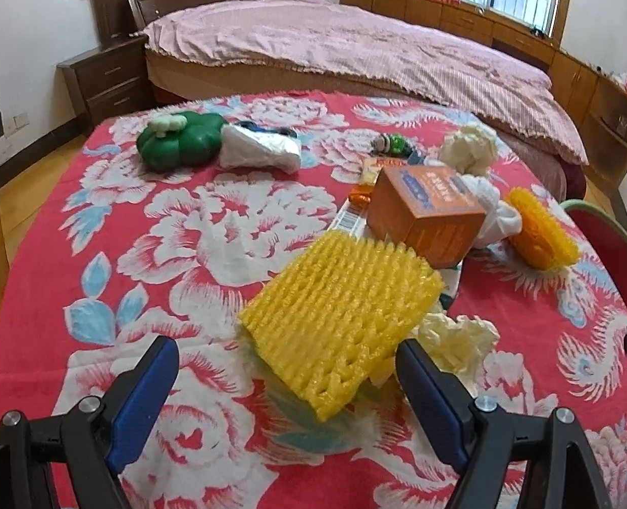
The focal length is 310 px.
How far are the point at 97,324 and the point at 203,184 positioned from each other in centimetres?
14.3

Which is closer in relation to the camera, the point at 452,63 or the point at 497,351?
the point at 497,351

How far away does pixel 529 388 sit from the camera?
14.6cm

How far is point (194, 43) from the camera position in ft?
3.521

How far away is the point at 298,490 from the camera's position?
0.112 m

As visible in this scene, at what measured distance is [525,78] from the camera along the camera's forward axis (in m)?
1.024

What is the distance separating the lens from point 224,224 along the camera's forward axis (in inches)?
8.53

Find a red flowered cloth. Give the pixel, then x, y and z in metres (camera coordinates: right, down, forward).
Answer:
(190,245), at (-0.084, -0.006, 0.202)

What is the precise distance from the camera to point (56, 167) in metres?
1.208

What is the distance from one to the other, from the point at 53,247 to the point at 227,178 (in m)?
0.164

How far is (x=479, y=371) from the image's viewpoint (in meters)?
0.155

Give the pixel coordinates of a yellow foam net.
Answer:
(336, 321)

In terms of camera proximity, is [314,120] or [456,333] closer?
[456,333]

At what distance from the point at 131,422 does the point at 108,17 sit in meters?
2.109

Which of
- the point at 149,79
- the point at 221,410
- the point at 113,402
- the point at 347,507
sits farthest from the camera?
the point at 149,79

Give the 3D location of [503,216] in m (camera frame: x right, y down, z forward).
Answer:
(0.127, -0.025, 0.179)

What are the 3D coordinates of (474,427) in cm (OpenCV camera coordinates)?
(4.5, 4.6, 6.7)

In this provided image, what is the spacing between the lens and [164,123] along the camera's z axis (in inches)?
9.30

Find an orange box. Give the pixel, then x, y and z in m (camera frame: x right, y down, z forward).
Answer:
[425, 213], at (0.054, -0.020, 0.142)

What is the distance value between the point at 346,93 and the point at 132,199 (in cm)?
77.8
